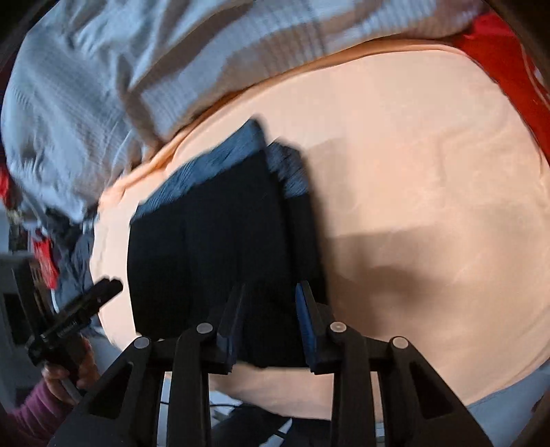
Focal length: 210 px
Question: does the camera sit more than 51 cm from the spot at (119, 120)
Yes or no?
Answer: No

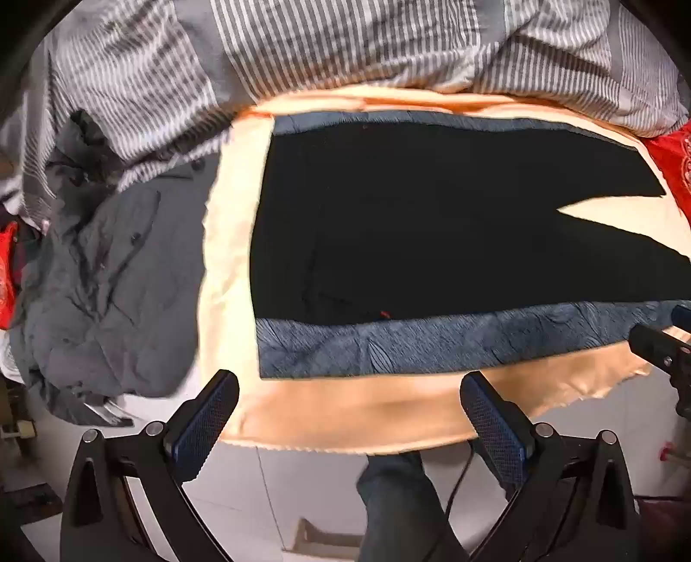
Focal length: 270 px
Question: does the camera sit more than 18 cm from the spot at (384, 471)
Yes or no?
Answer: Yes

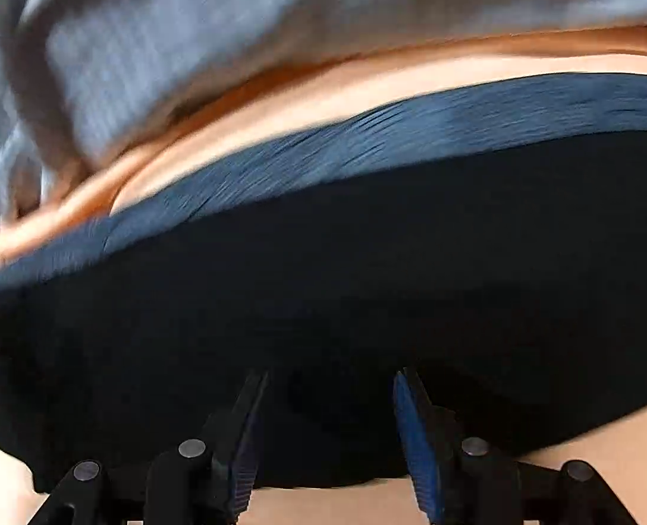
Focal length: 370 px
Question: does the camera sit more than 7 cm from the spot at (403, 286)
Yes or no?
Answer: Yes

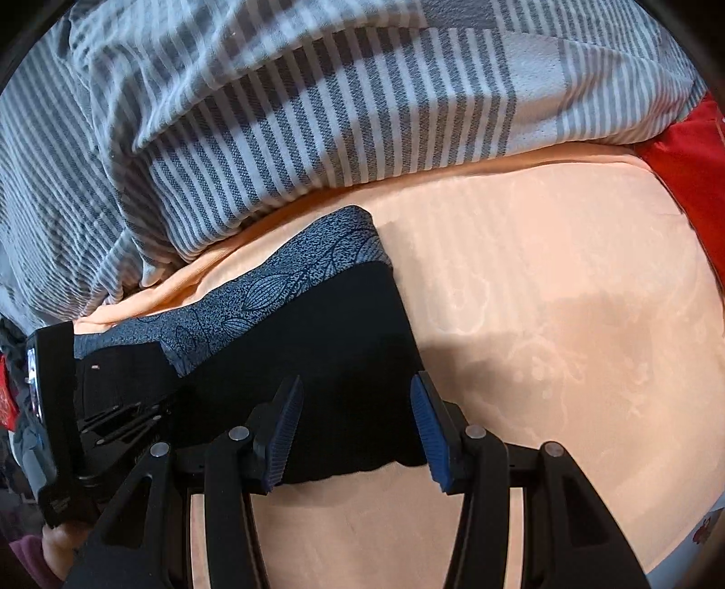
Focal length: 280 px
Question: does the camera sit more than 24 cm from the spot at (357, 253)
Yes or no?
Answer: No

